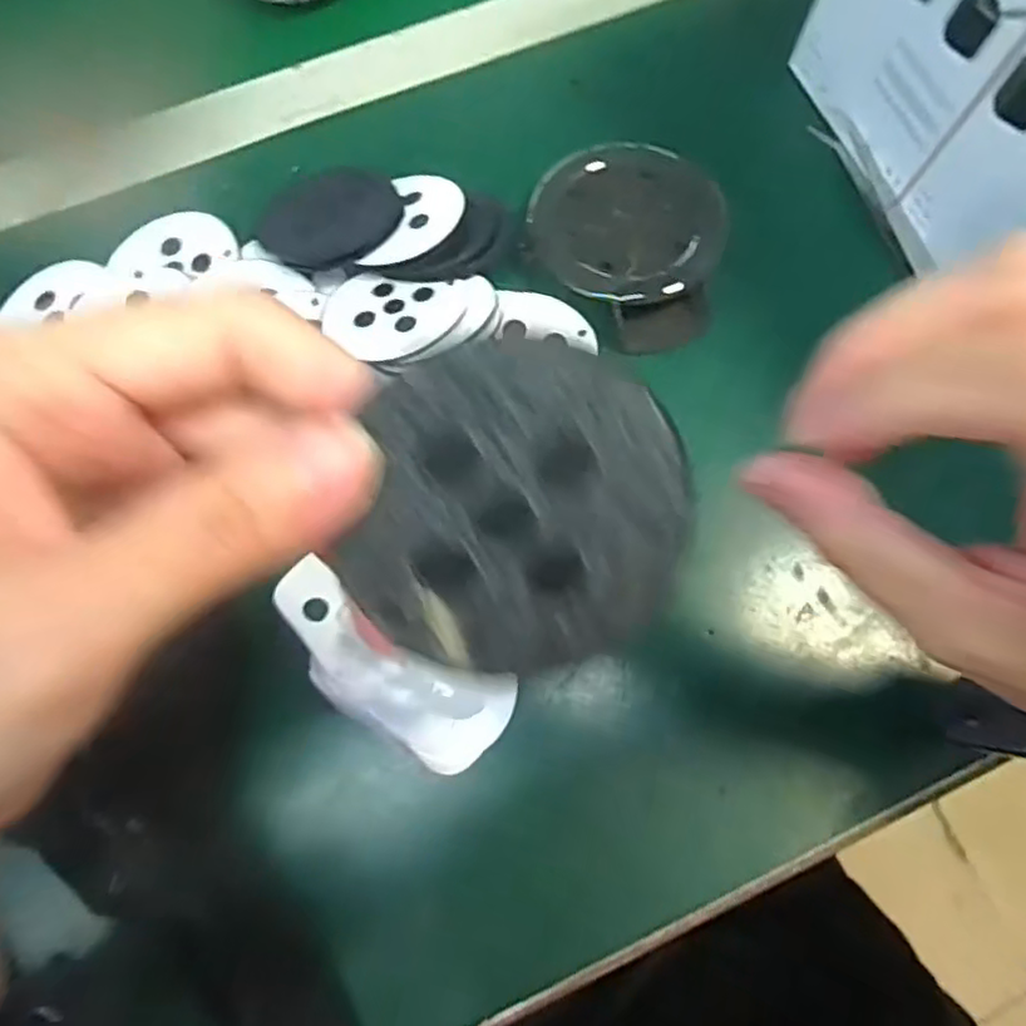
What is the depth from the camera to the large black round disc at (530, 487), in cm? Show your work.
Edges: (329, 546), (686, 546)
Actual span across the view ≈ 6.1 cm
Span in pixels = 686 - 329 = 357 px
Focal length ≈ 720 px
Distance = focal length · actual span / span in pixels = 720 · 6.1 / 357 = 12.3 cm
